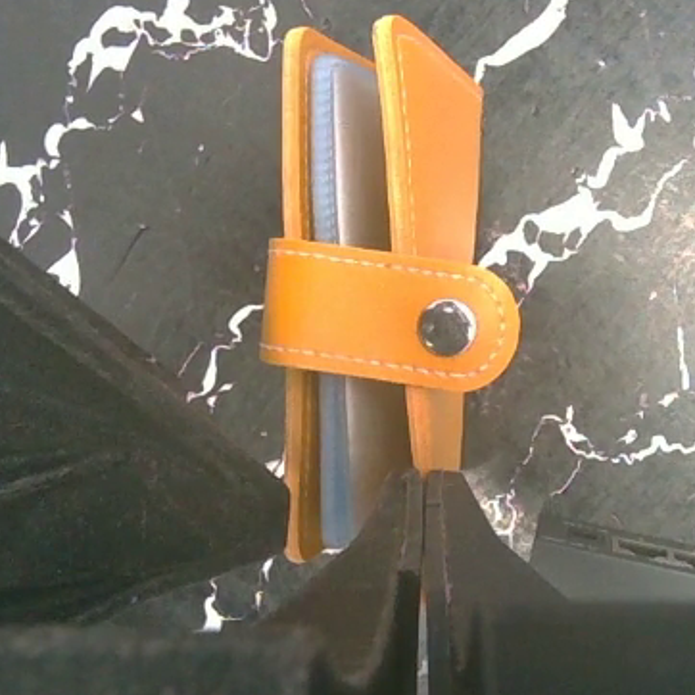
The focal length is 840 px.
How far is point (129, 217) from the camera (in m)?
0.248
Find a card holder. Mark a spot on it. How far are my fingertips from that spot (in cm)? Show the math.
Where the fingertips would meet: at (428, 490), depth ≈ 14.9 cm
Card holder: at (400, 315), depth ≈ 13.9 cm
Ahead = object depth − fingertip depth = 13.9 − 14.9 = -1.0 cm
Right of the fingertips ≈ -0.5 cm
Down from the fingertips ≈ -3.0 cm
Straight-line distance = √(ahead² + right² + down²) = √((-1.0)² + (-0.5)² + (-3.0)²) = 3.2 cm
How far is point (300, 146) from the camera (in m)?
0.154
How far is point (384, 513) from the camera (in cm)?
11.7
